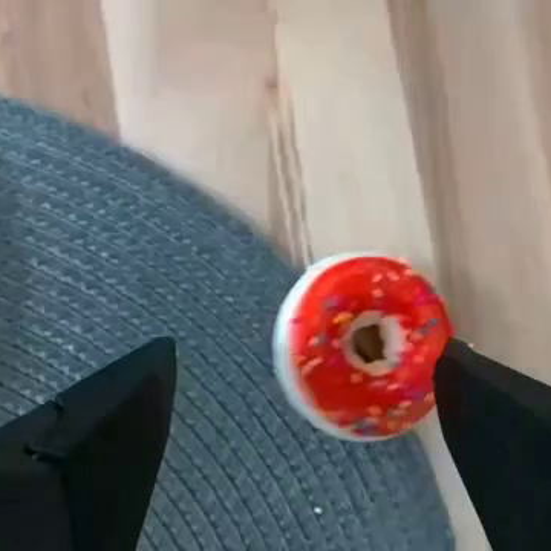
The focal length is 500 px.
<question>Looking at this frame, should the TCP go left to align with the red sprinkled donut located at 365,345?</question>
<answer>Nope.</answer>
